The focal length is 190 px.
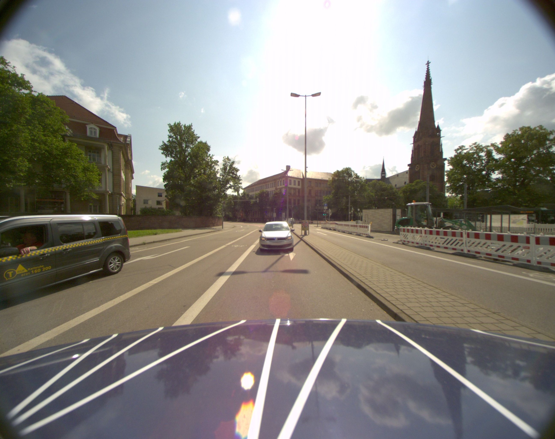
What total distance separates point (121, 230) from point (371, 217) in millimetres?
25691

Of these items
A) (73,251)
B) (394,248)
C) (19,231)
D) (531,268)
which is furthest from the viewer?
(394,248)

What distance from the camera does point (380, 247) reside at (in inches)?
453

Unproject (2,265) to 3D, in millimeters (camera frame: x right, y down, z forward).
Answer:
(-4946, 786, 3494)

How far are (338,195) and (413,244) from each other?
199 ft

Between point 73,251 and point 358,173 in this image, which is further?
point 358,173

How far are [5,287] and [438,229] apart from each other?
1793 centimetres

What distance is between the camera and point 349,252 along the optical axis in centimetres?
932

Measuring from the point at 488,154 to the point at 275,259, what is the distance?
216ft

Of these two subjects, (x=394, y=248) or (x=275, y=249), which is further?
(x=394, y=248)

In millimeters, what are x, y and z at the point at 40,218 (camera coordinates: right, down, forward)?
(-26802, -307, 21897)

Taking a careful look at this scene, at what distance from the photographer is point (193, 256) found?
9357 mm

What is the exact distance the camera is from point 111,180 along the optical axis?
115ft

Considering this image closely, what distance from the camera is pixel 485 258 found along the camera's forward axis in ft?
24.8

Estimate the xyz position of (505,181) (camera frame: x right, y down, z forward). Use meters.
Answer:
(46.24, -8.19, 39.72)

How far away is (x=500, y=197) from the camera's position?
40.9 metres

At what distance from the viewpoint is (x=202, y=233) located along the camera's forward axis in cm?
2429

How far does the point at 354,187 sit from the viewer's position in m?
68.2

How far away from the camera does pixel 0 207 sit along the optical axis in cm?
2851

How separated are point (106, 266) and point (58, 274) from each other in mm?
1230

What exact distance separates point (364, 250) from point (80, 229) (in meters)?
11.2

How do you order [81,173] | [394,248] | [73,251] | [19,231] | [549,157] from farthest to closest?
[549,157] > [81,173] > [394,248] > [73,251] > [19,231]

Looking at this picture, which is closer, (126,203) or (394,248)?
(394,248)
